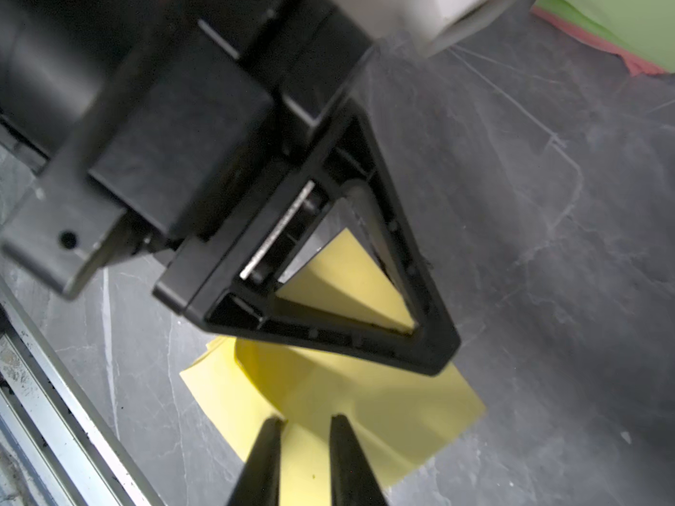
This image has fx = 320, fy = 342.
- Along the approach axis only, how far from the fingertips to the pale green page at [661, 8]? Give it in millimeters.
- 137 millimeters
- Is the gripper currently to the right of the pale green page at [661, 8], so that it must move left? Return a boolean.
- false
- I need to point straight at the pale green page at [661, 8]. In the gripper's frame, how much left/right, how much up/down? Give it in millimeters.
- 184 millimeters to the right; 118 millimeters up
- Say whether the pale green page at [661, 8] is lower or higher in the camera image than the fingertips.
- higher
